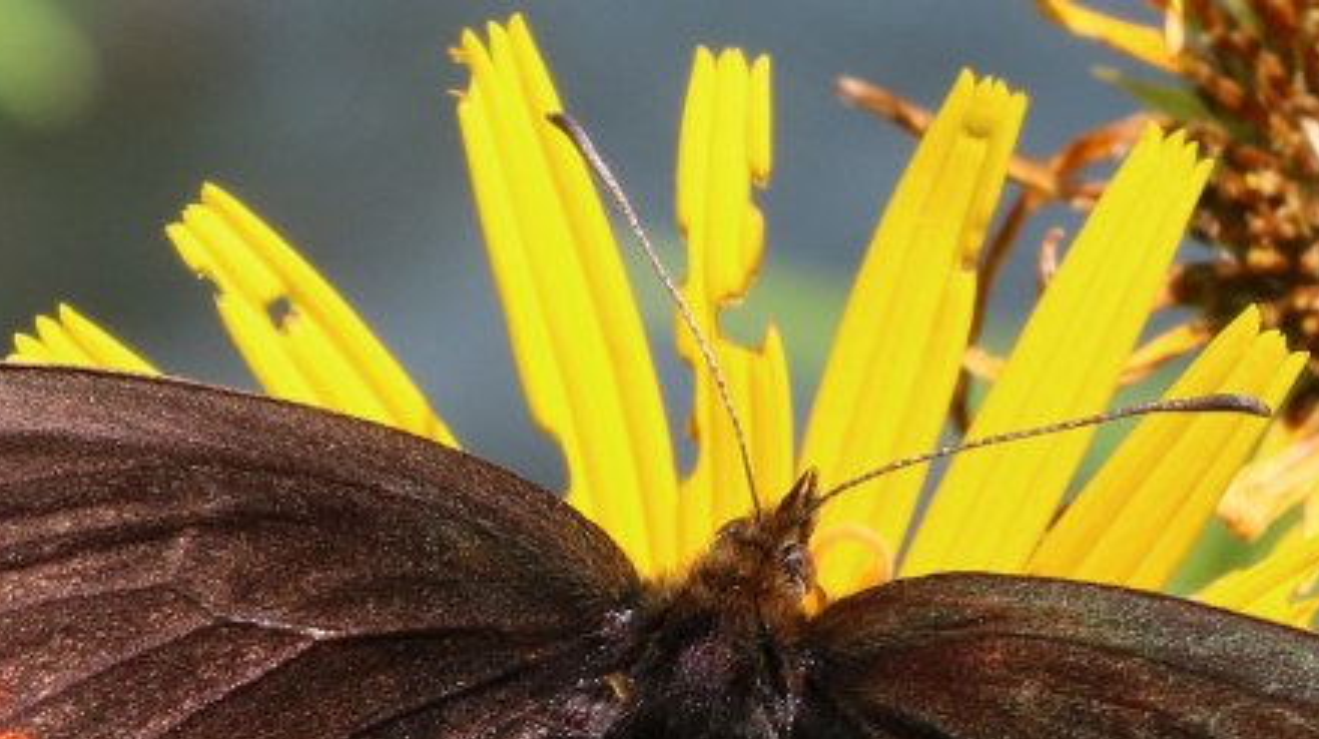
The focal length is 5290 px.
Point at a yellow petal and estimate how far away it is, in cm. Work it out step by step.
Location: (908, 328)
Edge pixels: (830, 593), (980, 82)
Span in the image = √((980 - 830)² + (593 - 82)²) = 533 px
Actual span ≈ 1.1 cm
Distance = focal length · actual span / span in the image = 5290 · 1.1 / 533 = 10.9 cm
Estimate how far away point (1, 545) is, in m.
0.102
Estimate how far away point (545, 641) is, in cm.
10.9
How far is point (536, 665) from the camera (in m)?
0.109
